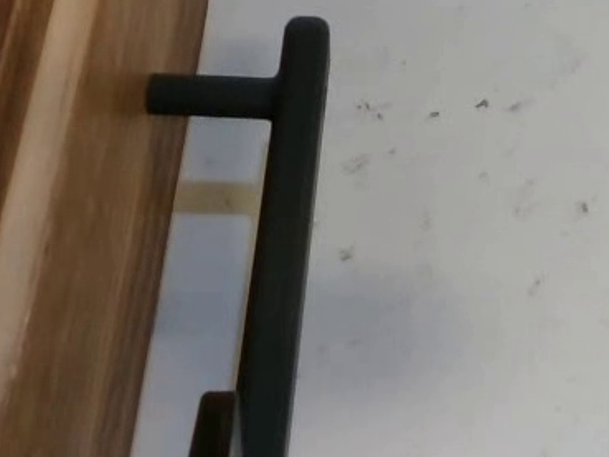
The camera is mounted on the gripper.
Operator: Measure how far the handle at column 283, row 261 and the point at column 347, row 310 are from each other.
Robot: about 6.2 cm
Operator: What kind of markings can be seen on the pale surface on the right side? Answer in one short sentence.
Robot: It has scattered small dark specks and faint smudges.
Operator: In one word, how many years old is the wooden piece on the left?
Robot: Unknown
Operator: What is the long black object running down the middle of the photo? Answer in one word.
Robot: Handle
